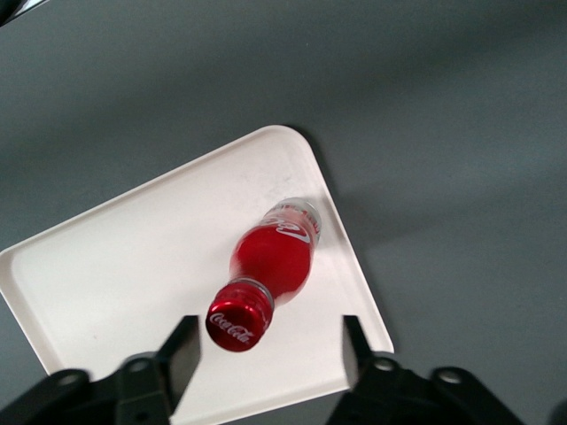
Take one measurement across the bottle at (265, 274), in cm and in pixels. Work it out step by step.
True size ≈ 4.4 cm
Edges: (231, 258), (298, 291)
Apparent size = √((298 - 231)² + (291 - 258)²) = 75 px
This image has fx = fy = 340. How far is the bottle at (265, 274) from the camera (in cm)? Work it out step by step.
Depth = focal length · true size / apparent size = 340 · 4.4 / 75 = 19.9 cm
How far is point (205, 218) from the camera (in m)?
0.332
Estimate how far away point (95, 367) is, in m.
0.381
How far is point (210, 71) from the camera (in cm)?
30.4
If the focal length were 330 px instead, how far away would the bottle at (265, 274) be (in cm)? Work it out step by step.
Depth = focal length · true size / apparent size = 330 · 4.4 / 75 = 19.4 cm
